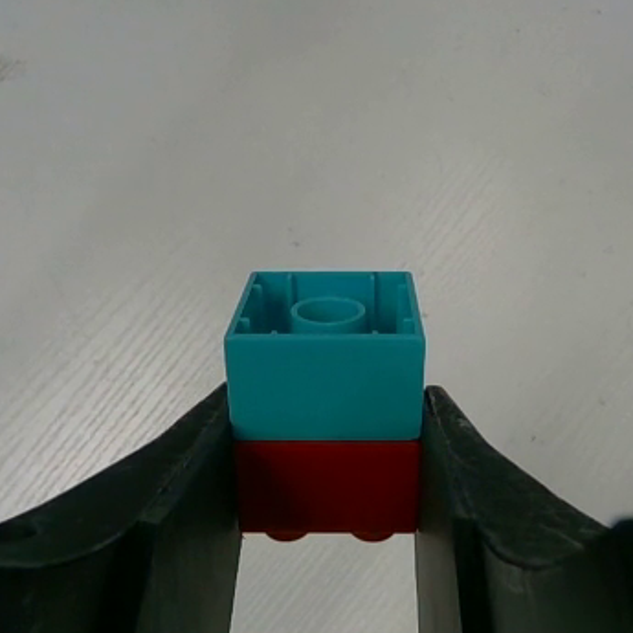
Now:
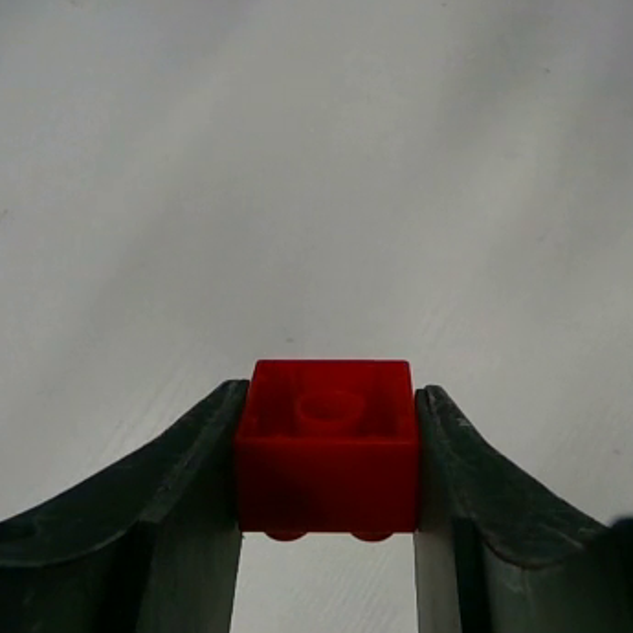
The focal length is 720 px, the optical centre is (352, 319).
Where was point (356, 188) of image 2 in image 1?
[386, 98]
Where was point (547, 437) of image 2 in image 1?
[537, 378]
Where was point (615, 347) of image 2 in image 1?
[618, 301]
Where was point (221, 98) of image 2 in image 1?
out of view
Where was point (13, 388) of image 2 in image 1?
[4, 245]
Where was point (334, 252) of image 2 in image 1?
[354, 160]
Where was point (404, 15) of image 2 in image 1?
out of view
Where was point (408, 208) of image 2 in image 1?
[435, 128]
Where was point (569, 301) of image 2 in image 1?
[581, 249]
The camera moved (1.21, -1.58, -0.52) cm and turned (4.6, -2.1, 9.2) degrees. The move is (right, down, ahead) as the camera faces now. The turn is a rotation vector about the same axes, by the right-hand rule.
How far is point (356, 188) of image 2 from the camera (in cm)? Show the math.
Match in image 1: (386, 98)
Lens distortion: small
With the camera's turn undone = (386, 98) rotated by (-4.6, 2.1, -9.2) degrees = (381, 155)
Shift in y = 155 - 188 = -33 px
Pixels from centre = 155 - 319 = -164 px
Depth = (focal length * move down - pixels from centre * move ahead) / shift = (720 * (-1.58) - (-164) * (-0.52)) / (-33) = (-1137.6 - 85.28) / (-33) = -1222.88 / (-33) = 37.1 cm
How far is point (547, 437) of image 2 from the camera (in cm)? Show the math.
Match in image 1: (537, 378)
Lens distortion: small
With the camera's turn undone = (537, 378) rotated by (-4.6, 2.1, -9.2) degrees = (579, 404)
Shift in y = 404 - 437 = -33 px
Pixels from centre = 404 - 319 = 85 px
Depth = (focal length * move down - pixels from centre * move ahead) / shift = (720 * (-1.58) - 85 * (-0.52)) / (-33) = (-1137.6 - (-44.2)) / (-33) = -1093.4 / (-33) = 33.1 cm
